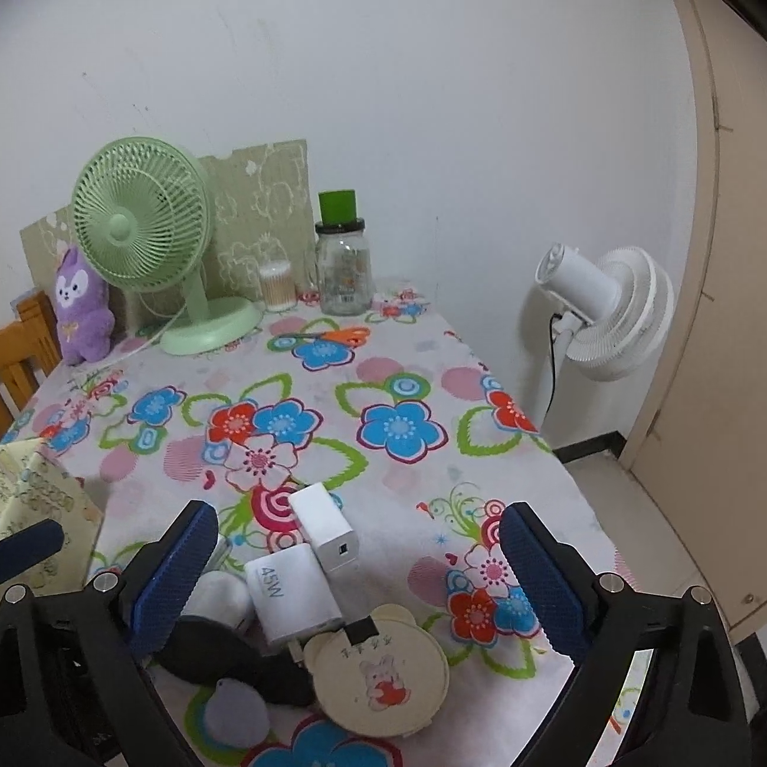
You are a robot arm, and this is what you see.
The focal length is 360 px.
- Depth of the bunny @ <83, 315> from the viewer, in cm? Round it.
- 47 cm.
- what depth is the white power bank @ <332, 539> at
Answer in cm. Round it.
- 20 cm.
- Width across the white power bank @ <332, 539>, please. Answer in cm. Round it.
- 3 cm.
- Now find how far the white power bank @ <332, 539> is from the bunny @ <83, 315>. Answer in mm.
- 572 mm.
